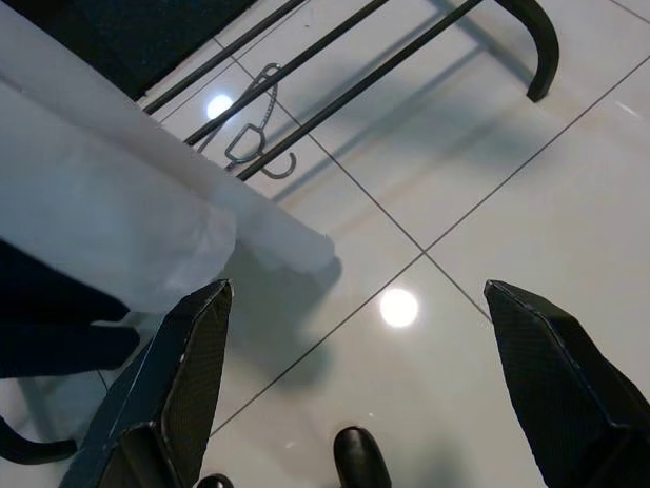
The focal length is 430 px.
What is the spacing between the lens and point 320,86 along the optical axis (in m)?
0.763

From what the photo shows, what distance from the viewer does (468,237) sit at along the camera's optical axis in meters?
0.657

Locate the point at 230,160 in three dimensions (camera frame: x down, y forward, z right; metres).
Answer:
(-0.147, 0.756, -0.168)

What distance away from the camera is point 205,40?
0.884 meters

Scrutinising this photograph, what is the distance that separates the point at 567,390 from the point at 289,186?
2.170ft

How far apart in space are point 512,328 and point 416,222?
1.921ft

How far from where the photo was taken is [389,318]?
641mm

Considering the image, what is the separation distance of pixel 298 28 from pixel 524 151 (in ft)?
1.537

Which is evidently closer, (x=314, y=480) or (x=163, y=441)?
(x=163, y=441)

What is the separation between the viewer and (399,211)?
0.679 meters

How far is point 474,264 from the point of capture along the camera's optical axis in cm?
64.6

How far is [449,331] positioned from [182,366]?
60.0 cm

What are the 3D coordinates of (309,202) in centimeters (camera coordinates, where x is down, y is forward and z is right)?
(-6.7, 70.2, -2.6)

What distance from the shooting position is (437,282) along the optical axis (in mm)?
648

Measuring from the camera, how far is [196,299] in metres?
0.095

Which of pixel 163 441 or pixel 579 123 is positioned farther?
pixel 579 123

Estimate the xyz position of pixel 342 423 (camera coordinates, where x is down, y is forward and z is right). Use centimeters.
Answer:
(25.9, 61.7, 2.6)

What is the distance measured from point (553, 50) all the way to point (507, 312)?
0.670m

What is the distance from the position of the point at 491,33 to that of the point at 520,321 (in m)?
0.788

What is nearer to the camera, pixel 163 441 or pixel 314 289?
pixel 163 441

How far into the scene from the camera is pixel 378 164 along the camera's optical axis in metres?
0.704
